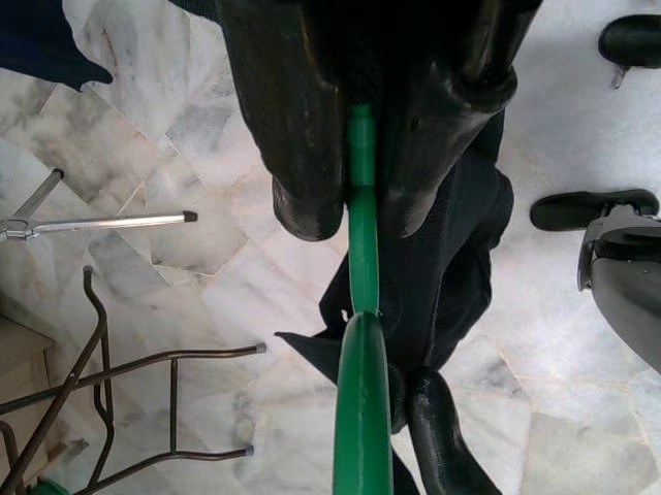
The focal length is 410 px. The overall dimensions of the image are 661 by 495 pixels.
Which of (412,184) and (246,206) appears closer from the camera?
(412,184)

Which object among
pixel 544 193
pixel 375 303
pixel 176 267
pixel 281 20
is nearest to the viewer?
pixel 281 20

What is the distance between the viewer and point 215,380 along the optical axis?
3.862ft

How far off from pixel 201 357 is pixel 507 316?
28.29 inches

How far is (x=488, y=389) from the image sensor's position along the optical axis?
2.939 ft

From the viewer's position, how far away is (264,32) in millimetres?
62

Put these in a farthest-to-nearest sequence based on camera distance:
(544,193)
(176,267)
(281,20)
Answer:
(176,267) → (544,193) → (281,20)

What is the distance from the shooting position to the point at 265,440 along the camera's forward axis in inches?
47.20

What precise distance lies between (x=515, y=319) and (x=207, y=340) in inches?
31.27

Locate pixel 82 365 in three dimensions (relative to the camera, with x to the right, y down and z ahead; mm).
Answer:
(-554, 248, 902)

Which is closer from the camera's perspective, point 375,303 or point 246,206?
point 375,303

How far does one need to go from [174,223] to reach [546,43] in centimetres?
84.2

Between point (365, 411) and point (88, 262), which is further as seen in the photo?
point (88, 262)

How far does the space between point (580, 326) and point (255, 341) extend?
0.75m

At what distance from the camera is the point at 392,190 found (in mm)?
75

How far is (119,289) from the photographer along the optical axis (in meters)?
1.18

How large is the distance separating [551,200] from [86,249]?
3.902ft

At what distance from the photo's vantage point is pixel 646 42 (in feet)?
1.93

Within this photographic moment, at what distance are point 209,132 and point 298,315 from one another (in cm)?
47.7

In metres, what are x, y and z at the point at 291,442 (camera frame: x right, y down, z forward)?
(-0.109, 0.542, 1.166)

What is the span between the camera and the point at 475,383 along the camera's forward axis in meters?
0.90

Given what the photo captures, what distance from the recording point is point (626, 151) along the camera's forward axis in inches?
25.83

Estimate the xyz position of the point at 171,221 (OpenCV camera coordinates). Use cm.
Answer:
(-37.9, -8.2, 97.4)
